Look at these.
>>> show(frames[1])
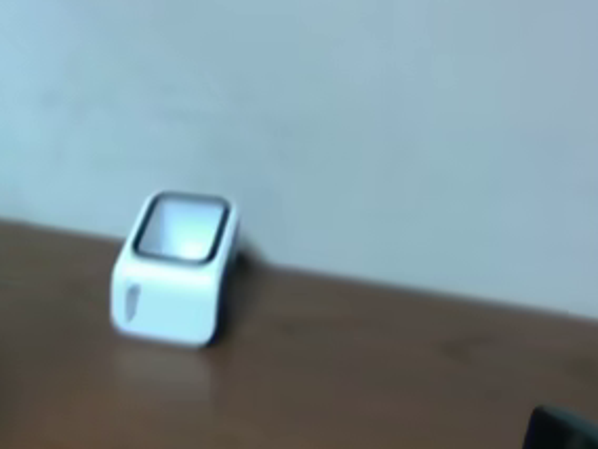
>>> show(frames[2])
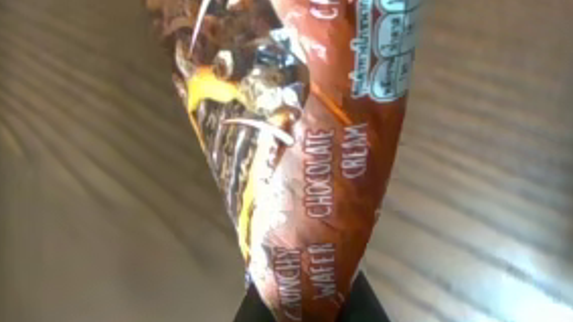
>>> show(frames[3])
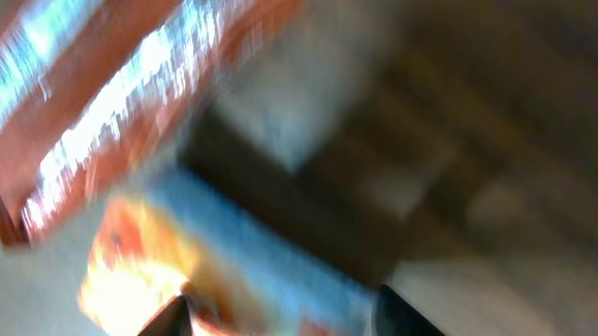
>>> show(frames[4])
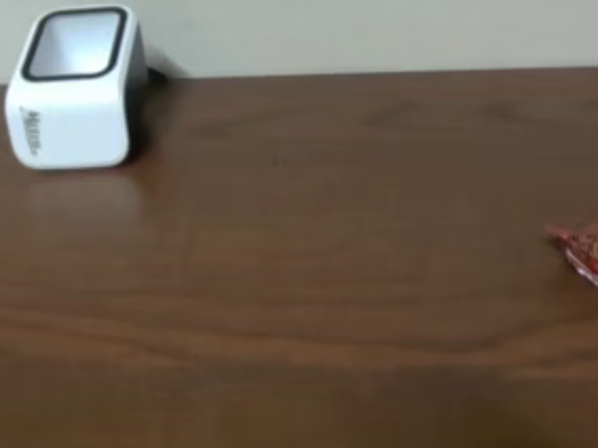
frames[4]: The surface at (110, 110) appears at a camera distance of 0.468 m.
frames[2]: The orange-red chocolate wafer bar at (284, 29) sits 0.067 m from the camera.
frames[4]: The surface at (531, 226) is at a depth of 0.410 m.
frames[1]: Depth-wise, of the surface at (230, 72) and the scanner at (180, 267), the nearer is the scanner at (180, 267).
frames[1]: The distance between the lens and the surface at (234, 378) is 0.521 m.
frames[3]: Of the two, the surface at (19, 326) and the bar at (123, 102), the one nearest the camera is the bar at (123, 102).
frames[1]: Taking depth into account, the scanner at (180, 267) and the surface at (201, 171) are 0.160 m apart.
